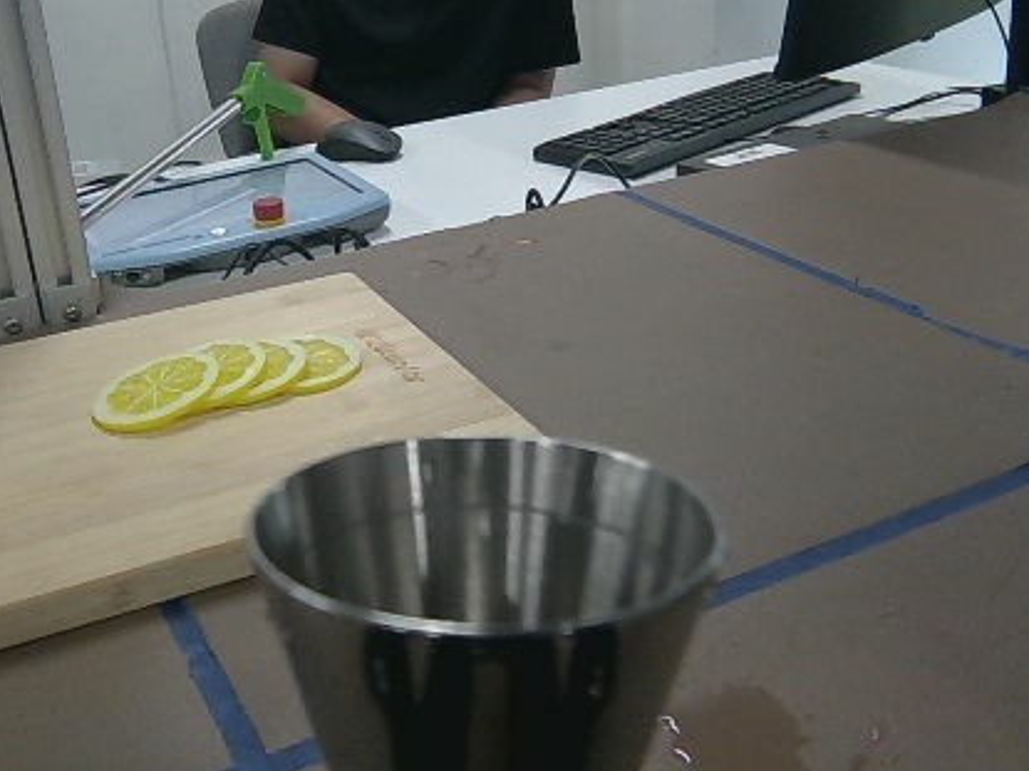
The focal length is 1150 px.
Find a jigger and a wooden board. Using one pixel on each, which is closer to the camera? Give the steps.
Jigger: at (487, 601), depth ≈ 14.2 cm
Wooden board: at (50, 521), depth ≈ 43.2 cm
Comparison: 14.2 < 43.2
Closer: jigger
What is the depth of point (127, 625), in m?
0.397
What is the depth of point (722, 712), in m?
0.337
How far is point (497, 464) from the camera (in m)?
0.141
